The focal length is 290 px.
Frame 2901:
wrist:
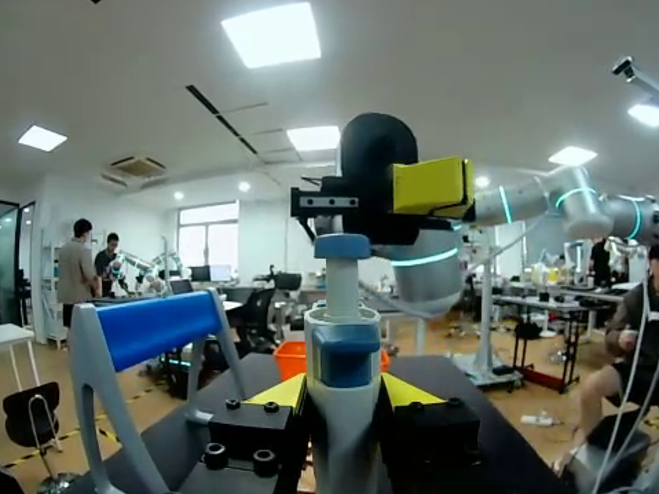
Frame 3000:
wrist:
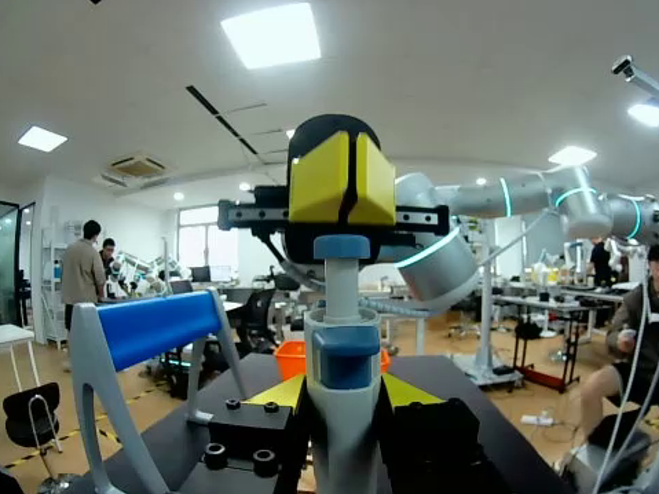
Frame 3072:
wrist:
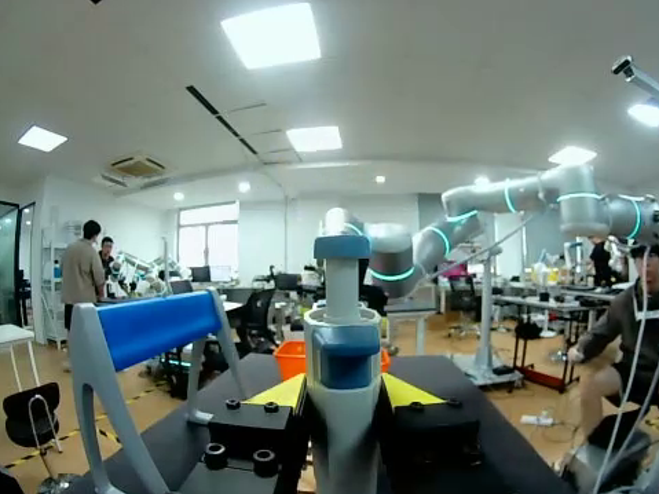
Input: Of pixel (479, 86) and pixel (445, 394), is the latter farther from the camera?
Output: no
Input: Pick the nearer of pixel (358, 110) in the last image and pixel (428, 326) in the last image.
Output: pixel (358, 110) in the last image
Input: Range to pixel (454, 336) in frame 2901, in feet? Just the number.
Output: 12.9
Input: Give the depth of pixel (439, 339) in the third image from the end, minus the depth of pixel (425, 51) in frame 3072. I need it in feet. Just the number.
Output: 6.7
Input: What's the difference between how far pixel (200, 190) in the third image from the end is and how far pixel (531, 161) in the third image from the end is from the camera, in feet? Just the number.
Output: 4.3
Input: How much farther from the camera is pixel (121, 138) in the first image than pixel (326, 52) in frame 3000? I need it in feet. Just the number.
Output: 2.6
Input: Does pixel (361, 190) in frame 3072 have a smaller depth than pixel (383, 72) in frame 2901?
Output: no
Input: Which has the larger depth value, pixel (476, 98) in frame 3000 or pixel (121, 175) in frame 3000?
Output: pixel (121, 175) in frame 3000
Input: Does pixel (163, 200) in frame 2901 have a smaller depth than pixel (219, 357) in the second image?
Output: no
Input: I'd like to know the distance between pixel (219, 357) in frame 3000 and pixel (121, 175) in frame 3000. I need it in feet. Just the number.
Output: 12.4
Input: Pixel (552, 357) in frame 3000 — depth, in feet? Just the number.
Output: 8.1
